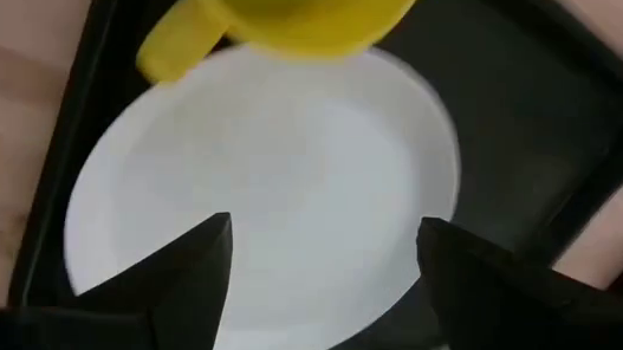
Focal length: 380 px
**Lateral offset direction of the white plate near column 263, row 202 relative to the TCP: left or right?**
Left.

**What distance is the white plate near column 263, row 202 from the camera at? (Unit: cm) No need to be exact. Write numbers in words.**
Twenty-nine centimetres.

